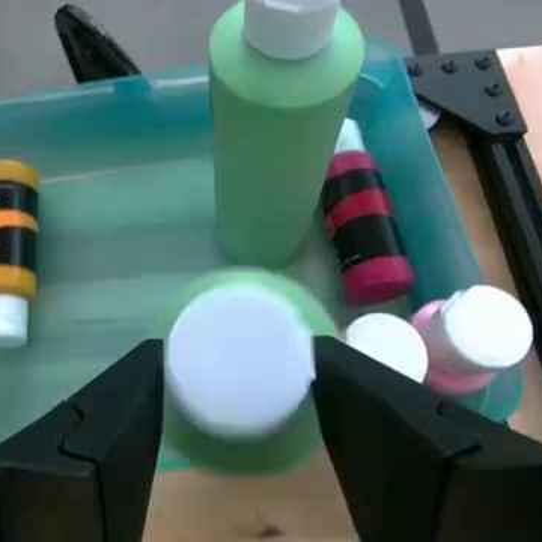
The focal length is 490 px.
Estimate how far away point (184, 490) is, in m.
0.23
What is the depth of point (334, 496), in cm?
23.0
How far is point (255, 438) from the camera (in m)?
0.09
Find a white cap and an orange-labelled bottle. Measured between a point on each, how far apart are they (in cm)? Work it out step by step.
White cap: at (238, 369), depth ≈ 9.5 cm
Orange-labelled bottle: at (6, 188), depth ≈ 27.4 cm
Offset in the image plane ≈ 13.3 cm
Depth offset = 27.4 - 9.5 = 17.9 cm
Distance = √(offset in the image plane² + depth offset²) = √(13.3² + 17.9²) = 22.3 cm
